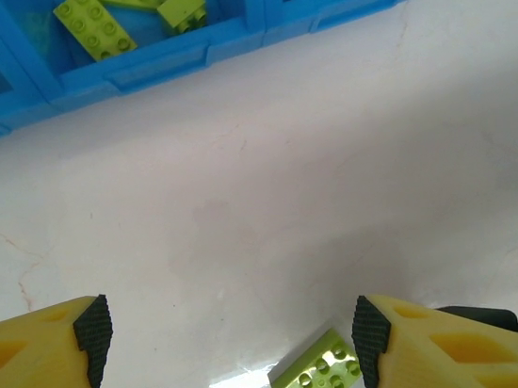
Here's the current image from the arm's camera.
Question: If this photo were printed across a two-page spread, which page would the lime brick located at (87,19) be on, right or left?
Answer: left

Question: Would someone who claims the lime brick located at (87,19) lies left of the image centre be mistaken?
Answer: no

